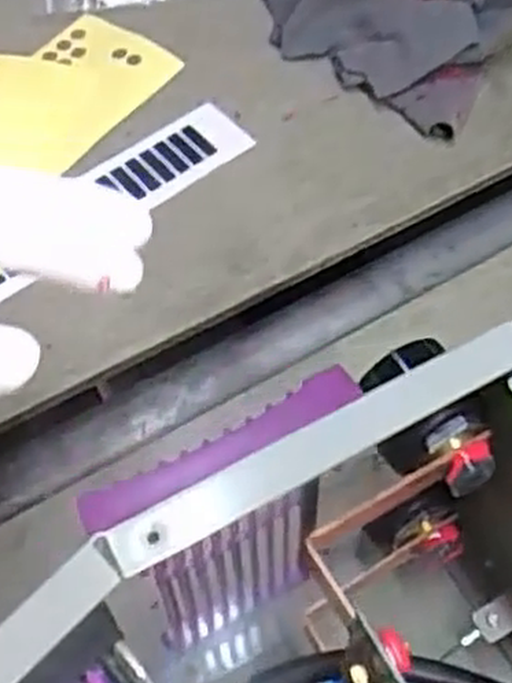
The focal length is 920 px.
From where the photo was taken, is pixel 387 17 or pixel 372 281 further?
pixel 387 17

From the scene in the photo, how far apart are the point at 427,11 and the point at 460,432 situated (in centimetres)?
34.6

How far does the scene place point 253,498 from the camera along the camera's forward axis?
26.7 cm

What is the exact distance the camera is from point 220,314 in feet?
1.580

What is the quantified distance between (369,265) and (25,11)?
28.1 centimetres

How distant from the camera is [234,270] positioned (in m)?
0.488

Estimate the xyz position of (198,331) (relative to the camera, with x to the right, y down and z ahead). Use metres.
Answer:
(-0.030, -0.006, 0.480)

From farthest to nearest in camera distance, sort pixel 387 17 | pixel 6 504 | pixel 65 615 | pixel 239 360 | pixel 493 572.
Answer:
pixel 387 17 > pixel 239 360 > pixel 6 504 > pixel 493 572 > pixel 65 615

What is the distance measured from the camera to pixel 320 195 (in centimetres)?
52.1

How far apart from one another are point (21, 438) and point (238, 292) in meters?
0.129

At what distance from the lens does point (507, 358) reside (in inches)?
11.42

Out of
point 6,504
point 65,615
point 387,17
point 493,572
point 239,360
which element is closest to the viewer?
point 65,615

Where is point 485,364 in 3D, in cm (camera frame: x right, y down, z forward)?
(7.1, 0.7, 28.9)

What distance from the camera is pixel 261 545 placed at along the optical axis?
346 mm

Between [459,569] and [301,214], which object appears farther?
[301,214]

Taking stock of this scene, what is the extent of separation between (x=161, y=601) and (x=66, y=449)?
14.1 centimetres

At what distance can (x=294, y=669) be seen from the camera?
324 mm

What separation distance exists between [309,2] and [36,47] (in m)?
0.179

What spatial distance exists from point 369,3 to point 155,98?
5.91 inches

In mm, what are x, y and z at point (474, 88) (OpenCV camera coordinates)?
(135, -156, 557)

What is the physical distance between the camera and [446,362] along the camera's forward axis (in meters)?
0.291

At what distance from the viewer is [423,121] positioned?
0.547 metres
